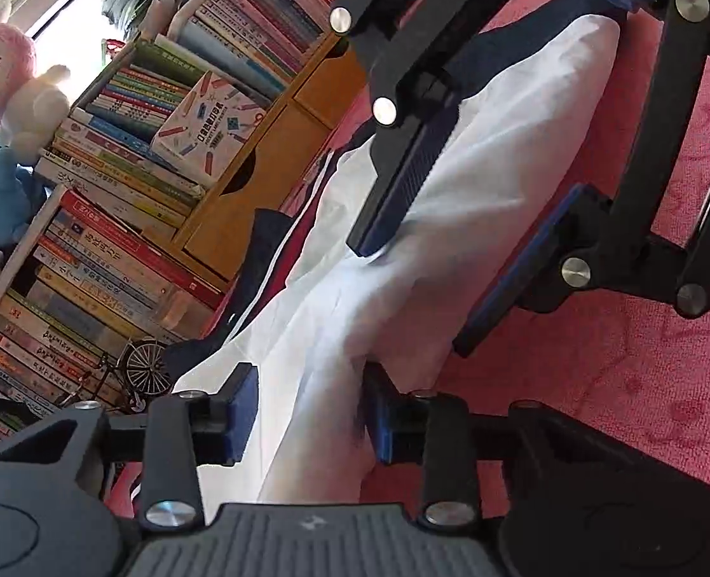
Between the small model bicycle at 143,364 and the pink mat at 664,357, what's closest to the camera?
pink mat
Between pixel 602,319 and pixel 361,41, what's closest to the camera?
pixel 361,41
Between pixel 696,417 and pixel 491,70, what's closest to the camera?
pixel 696,417
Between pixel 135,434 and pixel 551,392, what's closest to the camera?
pixel 135,434
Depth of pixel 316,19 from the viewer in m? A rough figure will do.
0.64
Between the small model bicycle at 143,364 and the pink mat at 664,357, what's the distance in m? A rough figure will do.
0.52
